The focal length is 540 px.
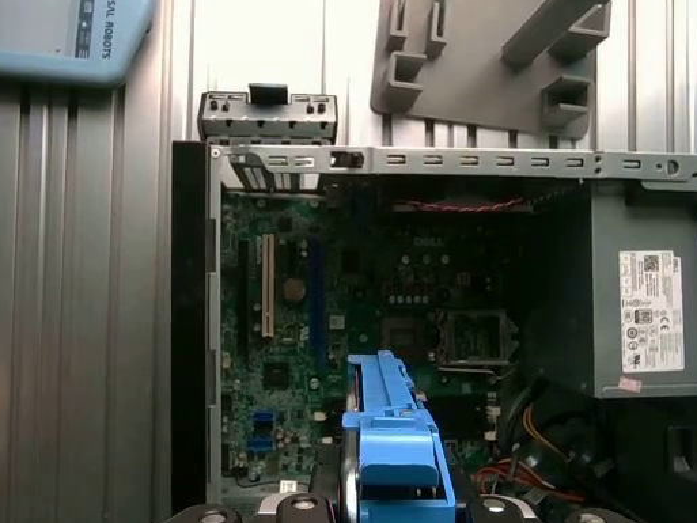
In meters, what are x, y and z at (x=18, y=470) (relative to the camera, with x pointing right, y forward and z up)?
(-0.283, 0.454, -0.179)

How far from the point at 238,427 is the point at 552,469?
27.9cm

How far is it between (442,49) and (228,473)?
0.420m

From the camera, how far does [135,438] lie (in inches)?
18.21

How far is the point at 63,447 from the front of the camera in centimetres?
45.8

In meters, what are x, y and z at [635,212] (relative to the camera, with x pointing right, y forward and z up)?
(0.185, 0.345, 0.032)

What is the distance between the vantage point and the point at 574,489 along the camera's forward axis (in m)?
0.461

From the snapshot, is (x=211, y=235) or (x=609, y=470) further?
(x=609, y=470)

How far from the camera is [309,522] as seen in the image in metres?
0.106

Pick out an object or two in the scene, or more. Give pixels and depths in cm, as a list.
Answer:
- disk (386,469): 11.9 cm
- slatted table (75,338): 46.2 cm

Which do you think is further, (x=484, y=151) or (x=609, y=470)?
(x=609, y=470)

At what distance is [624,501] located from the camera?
1.530 feet

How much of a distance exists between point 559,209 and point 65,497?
467 mm

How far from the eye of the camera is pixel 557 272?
39.0 cm

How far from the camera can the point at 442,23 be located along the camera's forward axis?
0.471 m

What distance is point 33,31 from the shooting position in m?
0.438

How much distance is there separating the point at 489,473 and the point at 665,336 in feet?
0.654

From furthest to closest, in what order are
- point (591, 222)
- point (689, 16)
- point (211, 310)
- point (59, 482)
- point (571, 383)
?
point (689, 16) → point (59, 482) → point (571, 383) → point (591, 222) → point (211, 310)
